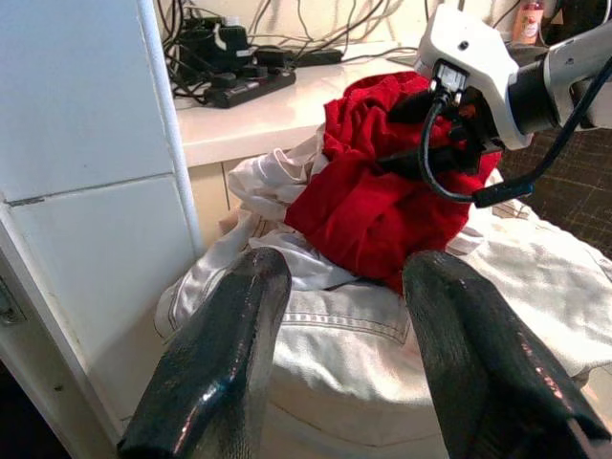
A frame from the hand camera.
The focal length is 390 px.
* **farther from viewpoint the point at (160, 252) vs the point at (376, 358):** the point at (160, 252)
* **the point at (455, 85) z distance from camera:** 9.8 in
* **camera-to-point at (108, 113) distance:** 11.0 in
* **the point at (415, 205) depth:** 11.9 in
* **the point at (86, 183) z distance from camera:** 11.6 in
* **camera-to-point at (306, 391) distance:** 10.9 in
